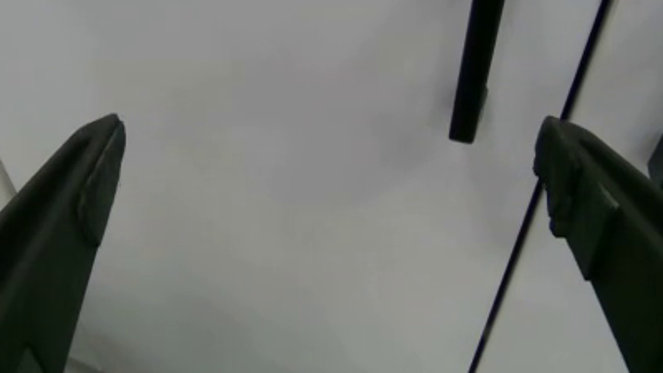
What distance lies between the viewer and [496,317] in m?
0.344

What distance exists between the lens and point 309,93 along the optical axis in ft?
0.904

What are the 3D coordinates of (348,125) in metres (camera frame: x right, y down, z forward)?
(0.008, -0.032, 0.281)

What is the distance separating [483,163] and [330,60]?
9.0cm

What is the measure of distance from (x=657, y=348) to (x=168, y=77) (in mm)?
271

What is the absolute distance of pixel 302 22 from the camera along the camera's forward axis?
0.820 ft

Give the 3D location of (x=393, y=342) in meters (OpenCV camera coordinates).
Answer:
(0.042, 0.109, 0.393)

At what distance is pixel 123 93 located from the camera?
12.70 inches

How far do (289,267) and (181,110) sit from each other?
0.133 metres

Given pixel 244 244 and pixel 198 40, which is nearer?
pixel 198 40

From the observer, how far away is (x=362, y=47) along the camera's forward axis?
9.78 inches

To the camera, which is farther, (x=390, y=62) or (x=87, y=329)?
(x=87, y=329)

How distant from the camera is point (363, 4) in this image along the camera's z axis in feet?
0.768

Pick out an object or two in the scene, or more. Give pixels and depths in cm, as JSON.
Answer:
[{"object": "cabinet door", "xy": [266, 47], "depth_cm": 26.6}]

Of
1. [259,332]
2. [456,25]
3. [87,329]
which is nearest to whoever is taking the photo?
[456,25]

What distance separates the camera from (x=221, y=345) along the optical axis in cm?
48.8

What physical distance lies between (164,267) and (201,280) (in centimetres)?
3.4

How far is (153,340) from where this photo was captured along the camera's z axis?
0.535 metres
